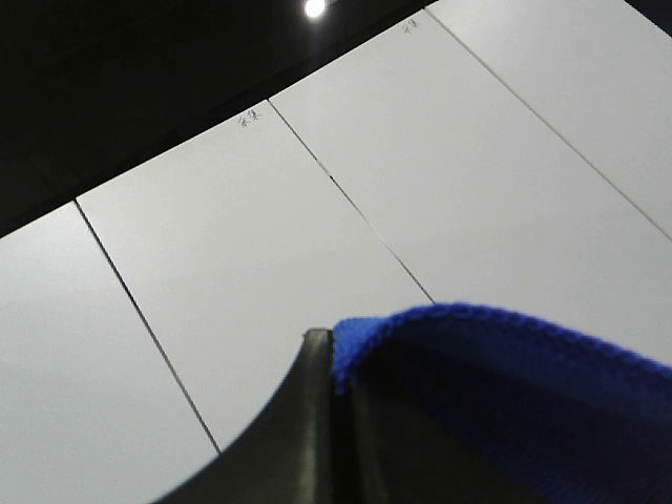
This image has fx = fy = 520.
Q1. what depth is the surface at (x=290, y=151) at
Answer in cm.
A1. 92.3

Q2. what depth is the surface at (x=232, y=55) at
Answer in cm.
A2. 260.8

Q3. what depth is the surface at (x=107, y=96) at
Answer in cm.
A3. 247.0

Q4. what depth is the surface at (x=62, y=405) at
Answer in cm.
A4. 74.6

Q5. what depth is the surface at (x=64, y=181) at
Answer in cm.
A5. 231.7

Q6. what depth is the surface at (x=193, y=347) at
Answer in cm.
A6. 78.9

